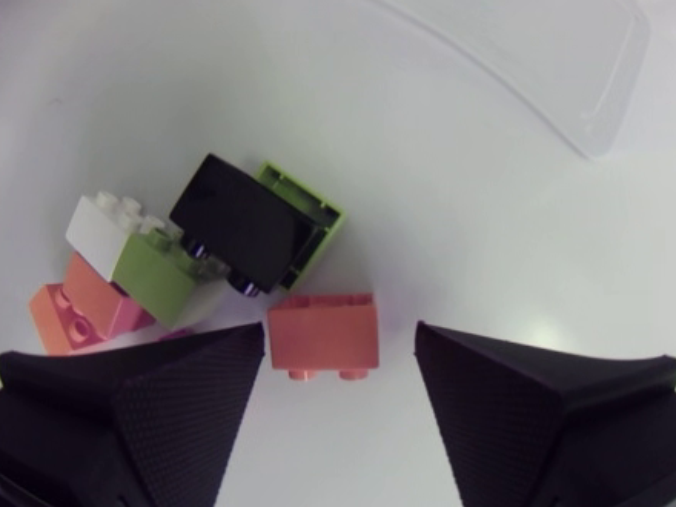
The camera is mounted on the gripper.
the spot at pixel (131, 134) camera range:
13.8 cm
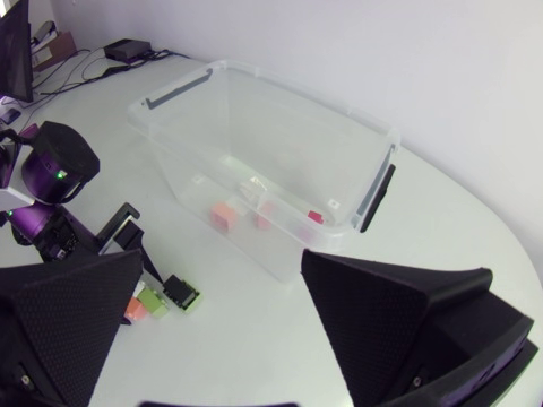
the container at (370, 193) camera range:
20.9 cm
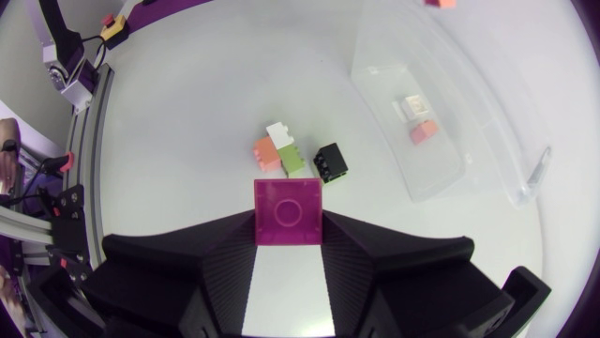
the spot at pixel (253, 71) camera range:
32.0 cm
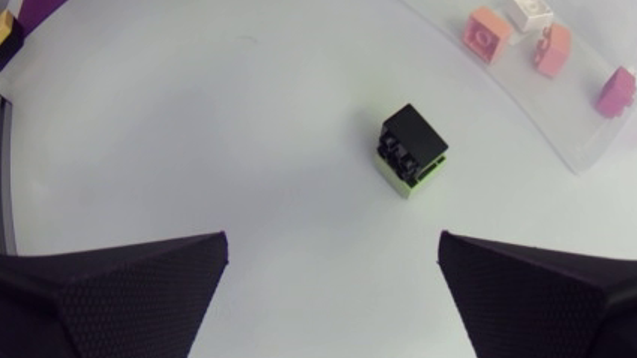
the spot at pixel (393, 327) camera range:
18.6 cm
